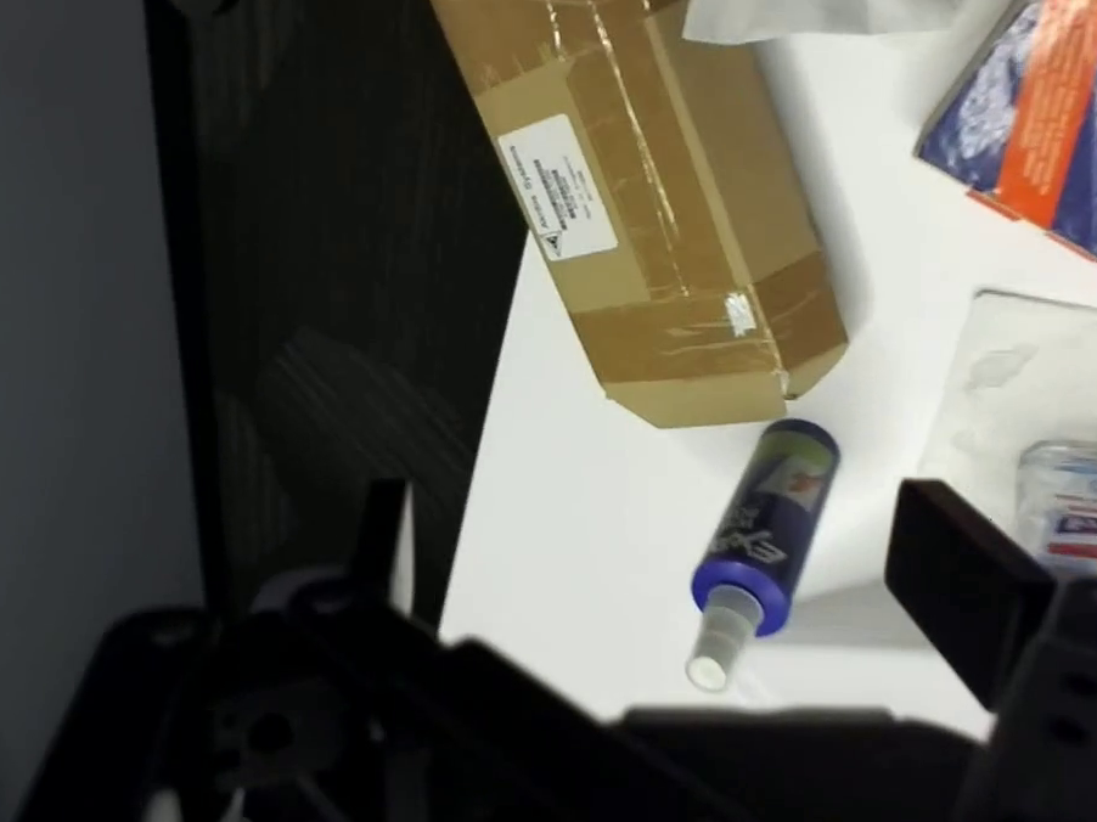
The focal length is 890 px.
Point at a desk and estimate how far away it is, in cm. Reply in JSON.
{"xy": [546, 555], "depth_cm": 73.6}
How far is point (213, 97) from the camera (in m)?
1.670
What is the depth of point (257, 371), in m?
2.045
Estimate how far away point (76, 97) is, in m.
1.471
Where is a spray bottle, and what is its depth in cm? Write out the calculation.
Pixel: (771, 523)
Endpoints: (710, 541), (801, 571)
Span in the image = sqrt((801 - 710)^2 + (571 - 541)^2) = 96 px
Physical span: about 4.8 cm
Distance from the camera = focal length * physical span / span in the image = 890 * 4.8 / 96 = 44.5 cm
